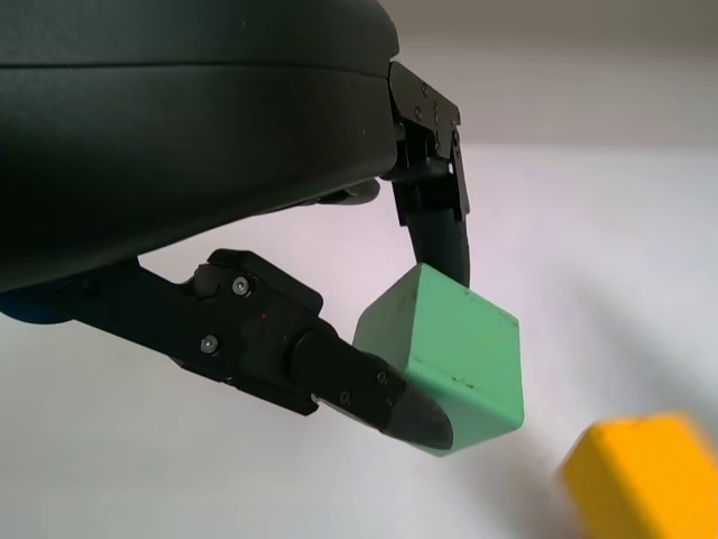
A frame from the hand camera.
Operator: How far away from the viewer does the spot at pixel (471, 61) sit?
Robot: About 20.3 inches
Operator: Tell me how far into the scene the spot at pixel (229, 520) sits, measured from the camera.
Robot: About 9.4 inches
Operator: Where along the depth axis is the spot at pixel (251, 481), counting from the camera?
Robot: About 10.0 inches
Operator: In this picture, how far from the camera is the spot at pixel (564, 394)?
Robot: About 11.8 inches
